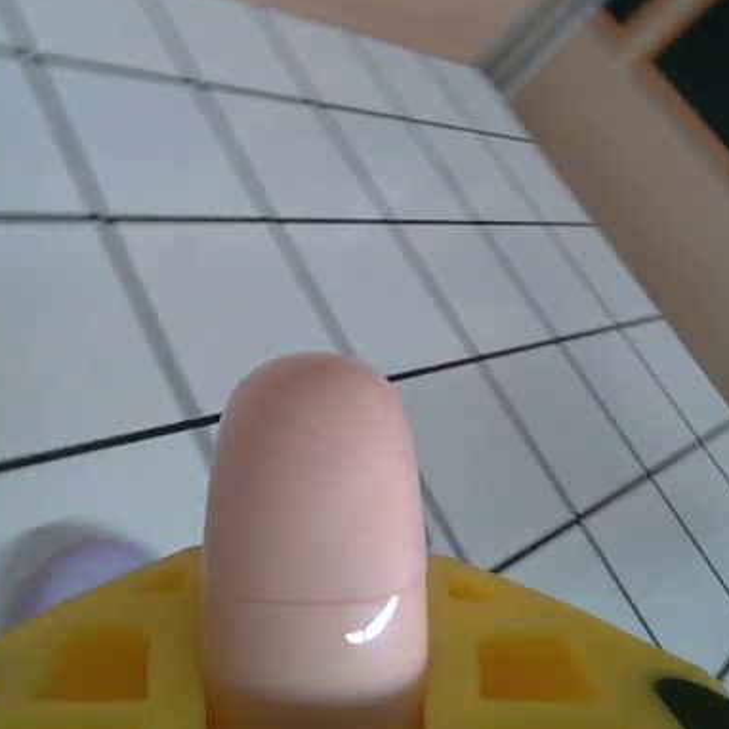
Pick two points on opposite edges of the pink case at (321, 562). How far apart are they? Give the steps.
True size: about 2.0 cm
Edges: (201, 562), (426, 562)
Size in pixels = 426 - 201 = 225 px
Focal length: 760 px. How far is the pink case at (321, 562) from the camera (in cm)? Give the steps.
Depth = focal length * true size / size in pixels = 760 * 2.0 / 225 = 6.8 cm
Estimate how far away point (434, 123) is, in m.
0.60
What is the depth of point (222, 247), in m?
0.36
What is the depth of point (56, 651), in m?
0.07
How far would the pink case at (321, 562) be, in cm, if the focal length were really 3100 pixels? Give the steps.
Depth = focal length * true size / size in pixels = 3100 * 2.0 / 225 = 27.6 cm
